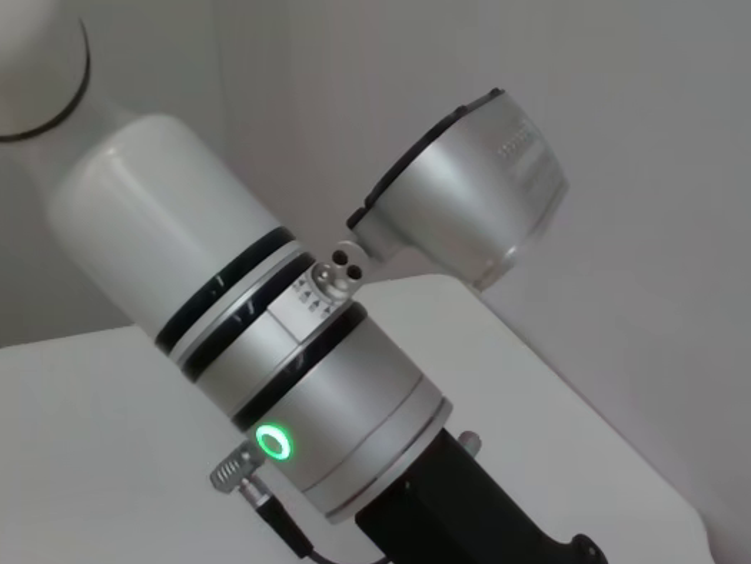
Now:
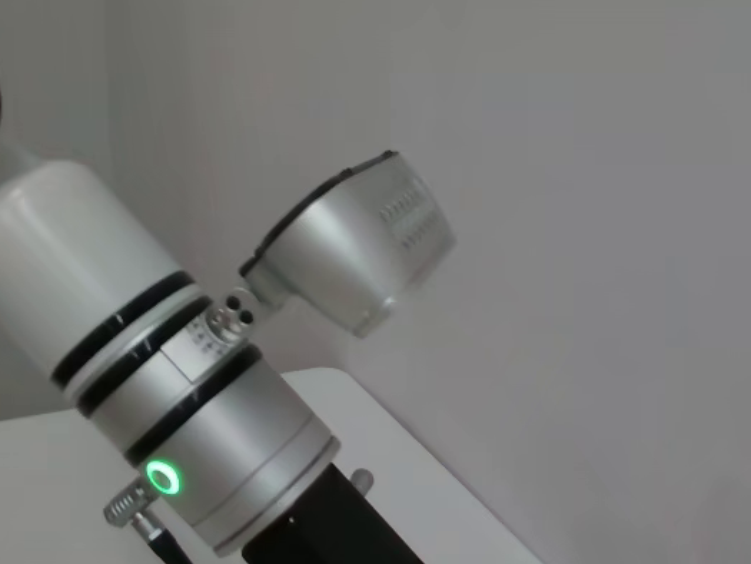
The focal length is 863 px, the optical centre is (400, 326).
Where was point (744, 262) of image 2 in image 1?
out of view
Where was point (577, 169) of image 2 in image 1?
[710, 67]
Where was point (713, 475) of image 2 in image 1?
out of view
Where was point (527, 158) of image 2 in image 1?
[652, 55]
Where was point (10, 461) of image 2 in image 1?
[126, 374]
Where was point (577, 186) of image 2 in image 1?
[709, 86]
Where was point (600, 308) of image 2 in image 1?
[731, 222]
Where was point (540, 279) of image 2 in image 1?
[662, 190]
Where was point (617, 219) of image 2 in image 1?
out of view
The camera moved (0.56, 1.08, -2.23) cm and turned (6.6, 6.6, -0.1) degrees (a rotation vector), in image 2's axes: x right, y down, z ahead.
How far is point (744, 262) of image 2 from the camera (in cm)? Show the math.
Match in image 1: out of view, so can't triangulate
Depth ≈ 46.1 cm
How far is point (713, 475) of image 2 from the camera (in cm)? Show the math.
Match in image 1: out of view, so can't triangulate
Depth ≈ 50.5 cm
